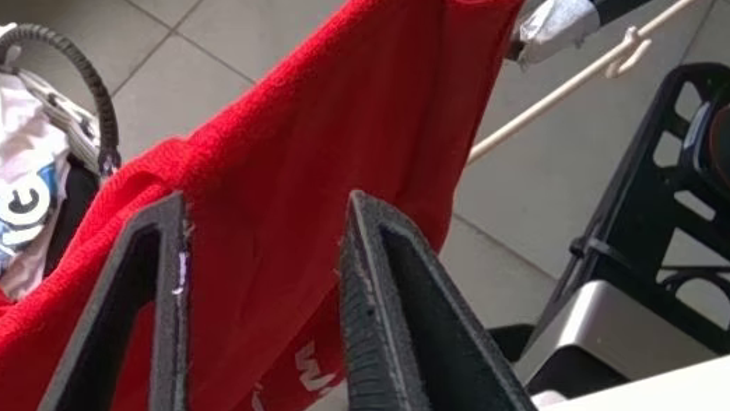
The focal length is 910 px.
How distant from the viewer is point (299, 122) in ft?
0.64

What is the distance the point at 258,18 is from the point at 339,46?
1106mm

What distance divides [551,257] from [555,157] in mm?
151

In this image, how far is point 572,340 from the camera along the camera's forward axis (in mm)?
598

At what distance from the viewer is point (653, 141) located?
68.8cm

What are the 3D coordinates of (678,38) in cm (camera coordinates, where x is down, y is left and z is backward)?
(-24.1, -44.5, -145.0)

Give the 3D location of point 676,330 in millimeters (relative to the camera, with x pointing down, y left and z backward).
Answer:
(83, -198, -639)

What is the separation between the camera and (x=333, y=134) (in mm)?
204

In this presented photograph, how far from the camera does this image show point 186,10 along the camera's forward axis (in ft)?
4.05

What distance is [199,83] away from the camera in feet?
3.90

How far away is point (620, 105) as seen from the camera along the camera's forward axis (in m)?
1.37

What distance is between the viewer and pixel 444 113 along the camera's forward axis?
0.745 ft

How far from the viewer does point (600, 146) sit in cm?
133.4

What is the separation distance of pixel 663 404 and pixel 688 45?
42.67 inches

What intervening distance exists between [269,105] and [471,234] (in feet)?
3.39

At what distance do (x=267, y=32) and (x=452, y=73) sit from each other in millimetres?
1075

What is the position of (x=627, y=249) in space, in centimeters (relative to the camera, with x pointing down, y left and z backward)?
(3.0, -17.1, -65.2)
